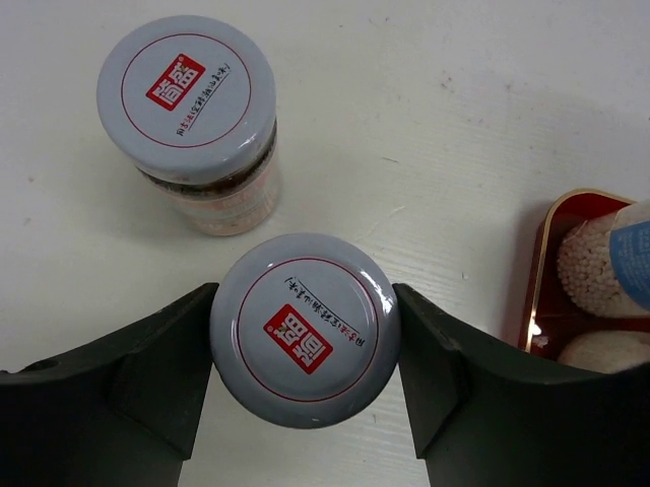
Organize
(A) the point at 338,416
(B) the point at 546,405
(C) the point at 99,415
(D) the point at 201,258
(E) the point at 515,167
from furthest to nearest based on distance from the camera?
(E) the point at 515,167, (D) the point at 201,258, (A) the point at 338,416, (C) the point at 99,415, (B) the point at 546,405

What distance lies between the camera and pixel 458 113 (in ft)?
0.823

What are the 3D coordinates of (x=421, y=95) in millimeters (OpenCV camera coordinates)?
(67, -98, 251)

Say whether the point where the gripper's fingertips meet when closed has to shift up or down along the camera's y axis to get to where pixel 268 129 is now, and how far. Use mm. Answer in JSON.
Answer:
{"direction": "up", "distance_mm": 60}

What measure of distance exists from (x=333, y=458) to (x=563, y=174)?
219 millimetres

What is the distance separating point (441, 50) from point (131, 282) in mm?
240

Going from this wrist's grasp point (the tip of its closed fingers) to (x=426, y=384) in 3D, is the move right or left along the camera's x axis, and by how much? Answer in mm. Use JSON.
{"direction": "right", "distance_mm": 32}

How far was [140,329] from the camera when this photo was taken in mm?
99

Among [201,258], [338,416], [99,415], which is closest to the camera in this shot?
[99,415]

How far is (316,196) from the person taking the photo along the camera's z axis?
23.2cm

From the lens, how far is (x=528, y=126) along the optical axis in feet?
0.831

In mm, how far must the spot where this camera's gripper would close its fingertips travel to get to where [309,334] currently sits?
30

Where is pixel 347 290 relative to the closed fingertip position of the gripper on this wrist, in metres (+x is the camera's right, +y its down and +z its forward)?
(0.014, -0.004, -0.025)

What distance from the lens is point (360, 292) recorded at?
0.124m

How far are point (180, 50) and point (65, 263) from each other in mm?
139

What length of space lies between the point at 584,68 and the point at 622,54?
0.032 metres

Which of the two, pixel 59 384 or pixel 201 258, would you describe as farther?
pixel 201 258

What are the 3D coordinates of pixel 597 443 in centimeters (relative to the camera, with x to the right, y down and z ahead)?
(3.0, 2.1, 4.2)

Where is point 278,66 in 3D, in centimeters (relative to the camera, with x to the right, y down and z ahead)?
(-2.4, -11.5, 24.7)

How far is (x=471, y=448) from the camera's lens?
70 millimetres

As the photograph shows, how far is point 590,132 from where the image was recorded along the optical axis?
25.6cm

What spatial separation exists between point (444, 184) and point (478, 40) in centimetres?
10.8

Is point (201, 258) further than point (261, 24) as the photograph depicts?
No

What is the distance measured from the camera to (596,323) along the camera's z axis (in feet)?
0.747

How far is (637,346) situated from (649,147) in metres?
0.148

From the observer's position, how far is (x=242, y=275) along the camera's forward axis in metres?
0.125

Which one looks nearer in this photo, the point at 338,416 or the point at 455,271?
the point at 338,416
